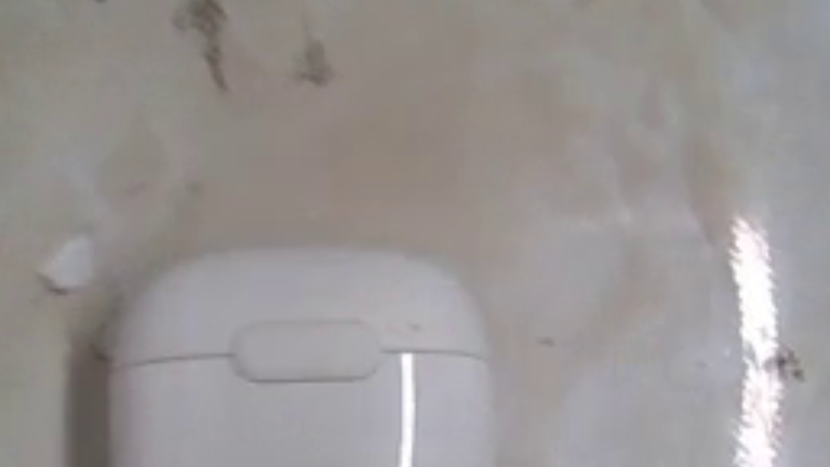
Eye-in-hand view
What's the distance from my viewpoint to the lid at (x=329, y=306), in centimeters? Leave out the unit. 14.6
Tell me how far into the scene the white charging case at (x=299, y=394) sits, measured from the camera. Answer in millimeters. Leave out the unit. 142
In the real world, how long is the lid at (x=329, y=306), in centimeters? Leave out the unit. 4.1
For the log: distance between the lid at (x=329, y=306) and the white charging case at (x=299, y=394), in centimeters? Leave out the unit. 1.1
